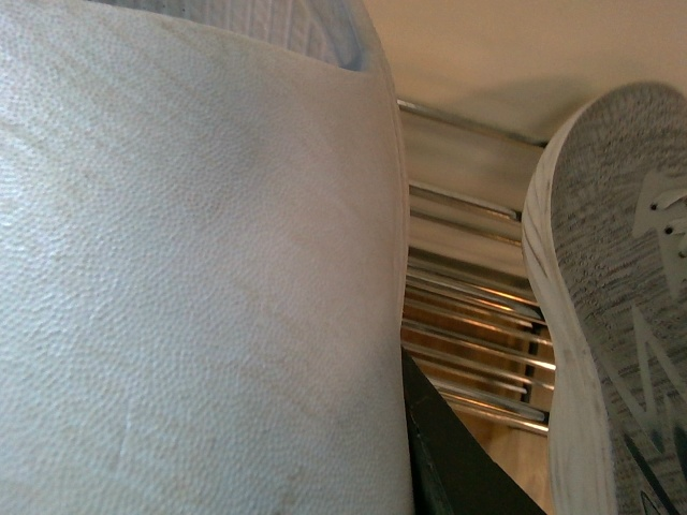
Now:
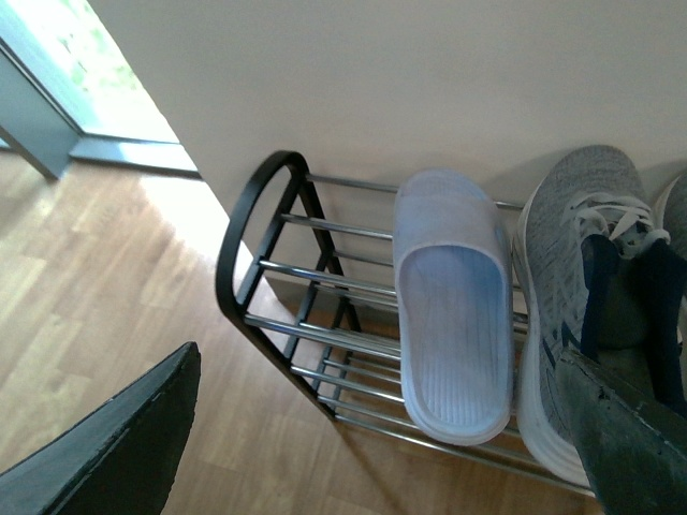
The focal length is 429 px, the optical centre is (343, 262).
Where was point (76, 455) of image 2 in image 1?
on the gripper
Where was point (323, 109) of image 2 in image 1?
out of view
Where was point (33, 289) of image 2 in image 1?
out of view
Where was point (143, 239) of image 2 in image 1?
out of view
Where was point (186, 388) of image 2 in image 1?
on the gripper
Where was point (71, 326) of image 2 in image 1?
out of view
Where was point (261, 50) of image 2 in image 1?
out of view
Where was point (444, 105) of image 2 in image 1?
out of view
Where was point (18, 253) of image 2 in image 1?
out of view
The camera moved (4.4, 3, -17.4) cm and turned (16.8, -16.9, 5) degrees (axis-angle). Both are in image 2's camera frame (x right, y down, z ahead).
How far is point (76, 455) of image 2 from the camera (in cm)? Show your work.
Same point in image 1: it moves with the camera, so can't triangulate
Depth by eye ≈ 6.4 cm
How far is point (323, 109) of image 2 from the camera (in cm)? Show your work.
Same point in image 1: out of view, so can't triangulate
Depth by eye ≈ 42.0 cm
